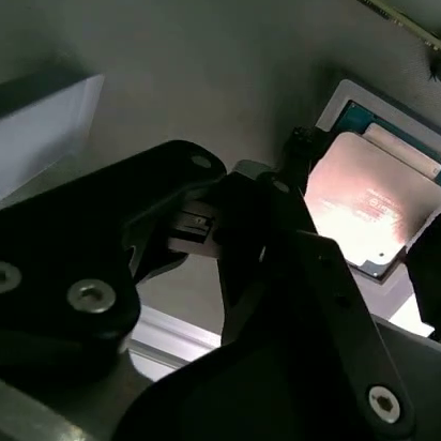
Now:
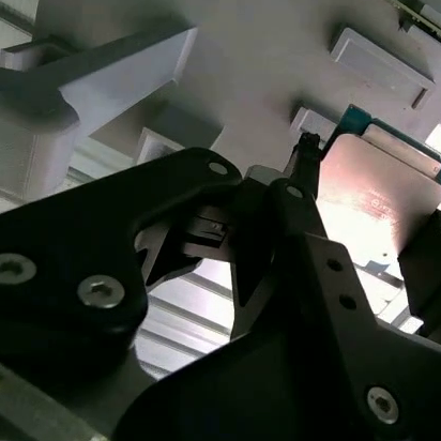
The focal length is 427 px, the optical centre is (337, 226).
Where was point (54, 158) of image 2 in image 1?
out of view
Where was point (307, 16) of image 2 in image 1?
[279, 57]
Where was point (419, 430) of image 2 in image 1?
on the gripper
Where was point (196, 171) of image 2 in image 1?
on the gripper
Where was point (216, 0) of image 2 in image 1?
[128, 32]
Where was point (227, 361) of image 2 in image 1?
on the gripper
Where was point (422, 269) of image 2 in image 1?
moved
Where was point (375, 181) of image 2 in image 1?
moved
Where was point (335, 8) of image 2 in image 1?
[325, 44]
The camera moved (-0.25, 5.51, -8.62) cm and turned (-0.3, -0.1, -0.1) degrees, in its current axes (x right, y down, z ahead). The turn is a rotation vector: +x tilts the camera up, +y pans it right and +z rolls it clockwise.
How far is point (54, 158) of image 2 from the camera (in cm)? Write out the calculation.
Match in image 1: out of view, so can't triangulate
Estimated depth ≈ 11.8 cm
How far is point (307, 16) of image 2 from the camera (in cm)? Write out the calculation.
Match in image 1: (279, 57)
Lens distortion: small
Without the rotation = (279, 57) rotated by (0.3, 0.1, 0.1) degrees = (280, 54)
Shift in y = 54 - 16 = 38 px
Pixels from centre = 54 - 226 = -172 px
Depth = (focal length × move down - pixels from centre × move ahead) / shift = (427 × 5.51 - (-172) × (-8.62)) / 38 = (2352.77 - 1482.64) / 38 = 870.13 / 38 = 22.9 cm
